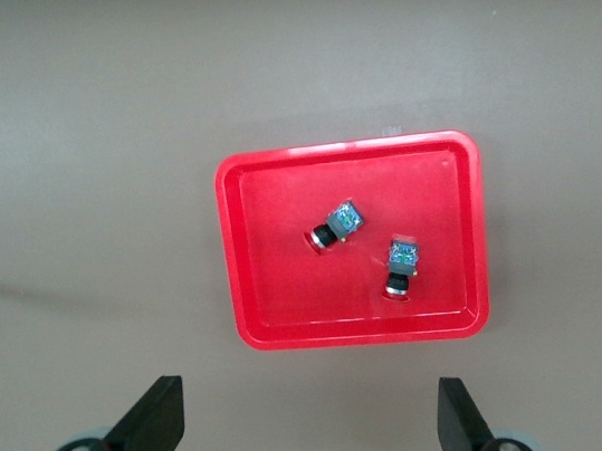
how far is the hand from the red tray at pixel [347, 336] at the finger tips My estimate: 42 cm.
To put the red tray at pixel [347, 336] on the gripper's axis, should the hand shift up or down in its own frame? Go down.
